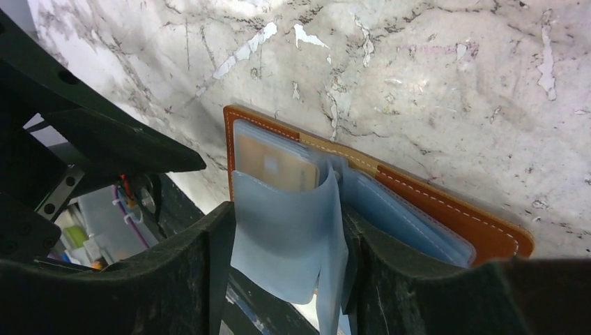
how much further forward from the gripper tips to the tan credit card
(Unit: cm) Digits only.
Answer:
2.8
Is the tan credit card left or right of the robot hand?
Answer:
left
